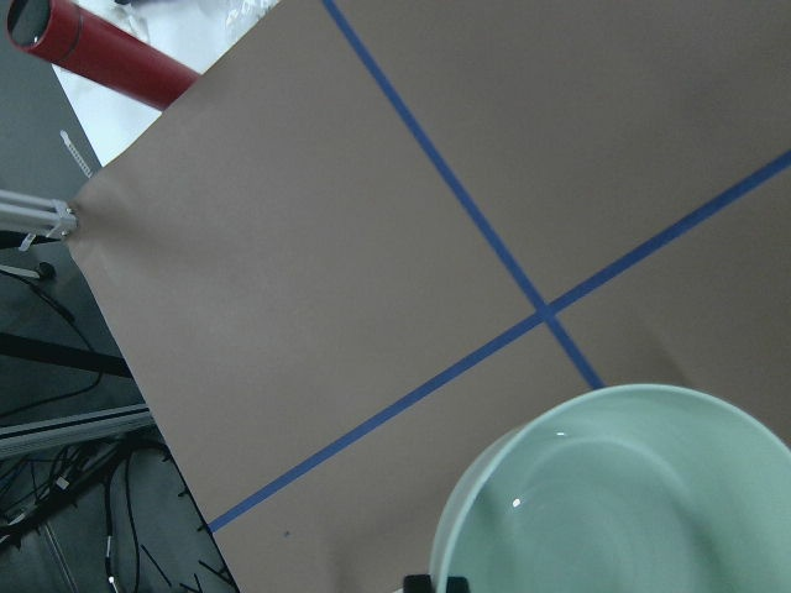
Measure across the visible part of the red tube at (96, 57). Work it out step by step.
Real span: about 5.6 cm
Edges: (88, 78), (110, 25)
Apparent span = sqrt((110 - 88)^2 + (78 - 25)^2) = 57 px
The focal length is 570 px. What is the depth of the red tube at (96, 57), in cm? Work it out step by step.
Depth = focal length * real span / apparent span = 570 * 5.6 / 57 = 56.0 cm
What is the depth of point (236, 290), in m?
0.563
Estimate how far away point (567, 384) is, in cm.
45.1
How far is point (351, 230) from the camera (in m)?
0.522
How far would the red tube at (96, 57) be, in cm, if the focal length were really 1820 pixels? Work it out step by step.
Depth = focal length * real span / apparent span = 1820 * 5.6 / 57 = 178.8 cm
